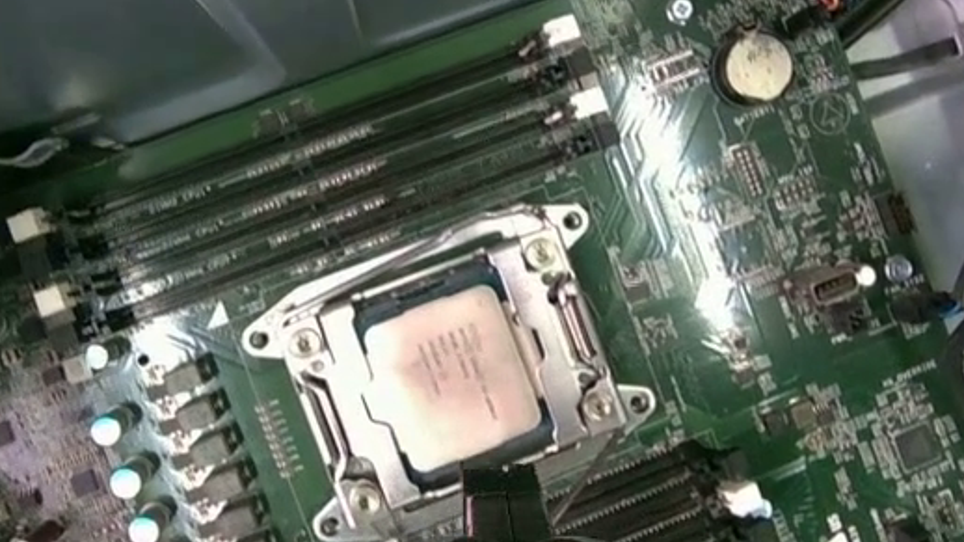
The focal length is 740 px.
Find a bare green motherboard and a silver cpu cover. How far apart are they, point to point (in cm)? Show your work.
Bare green motherboard: pixel (734, 209), depth ≈ 21.6 cm
Silver cpu cover: pixel (445, 351), depth ≈ 20.1 cm
Offset across the image ≈ 9.2 cm
Depth offset = 21.6 - 20.1 = 1.5 cm
Straight-line distance = √(offset across the image² + depth offset²) = √(9.2² + 1.5²) = 9.3 cm
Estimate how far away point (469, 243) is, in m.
0.208
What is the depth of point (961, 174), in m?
0.235
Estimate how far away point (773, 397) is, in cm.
21.5
